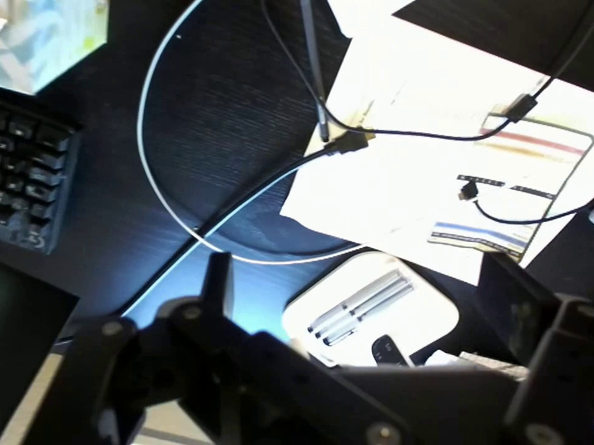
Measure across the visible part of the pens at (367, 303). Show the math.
Actual size: about 13.2 cm
Edges: (316, 337), (406, 278)
Apparent size = sqrt((406 - 316)^2 + (337 - 278)^2) = 108 px
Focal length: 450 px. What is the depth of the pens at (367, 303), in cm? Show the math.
Depth = focal length * actual size / apparent size = 450 * 13.2 / 108 = 55.0 cm
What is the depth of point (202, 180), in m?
0.469
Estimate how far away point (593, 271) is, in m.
0.518
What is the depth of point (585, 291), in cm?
53.7
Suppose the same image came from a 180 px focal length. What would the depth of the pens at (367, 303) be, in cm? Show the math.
Depth = focal length * actual size / apparent size = 180 * 13.2 / 108 = 22.0 cm
